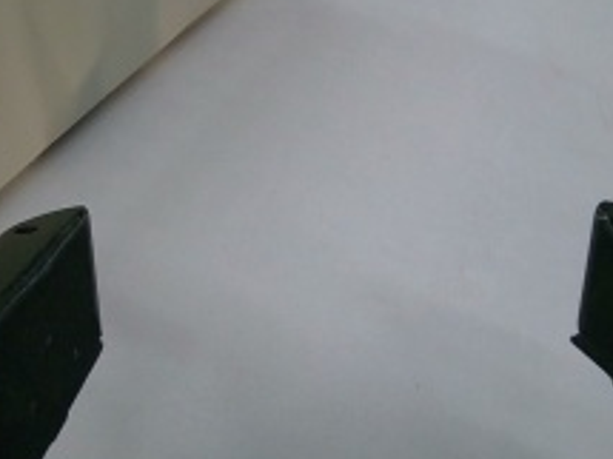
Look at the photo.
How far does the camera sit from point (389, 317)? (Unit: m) 0.163
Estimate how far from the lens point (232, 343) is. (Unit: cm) 15.0
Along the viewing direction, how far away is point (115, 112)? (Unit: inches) 7.5
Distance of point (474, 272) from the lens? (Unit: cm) 17.8
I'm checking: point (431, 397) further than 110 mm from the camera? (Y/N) Y
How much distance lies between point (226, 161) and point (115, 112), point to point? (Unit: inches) 1.6
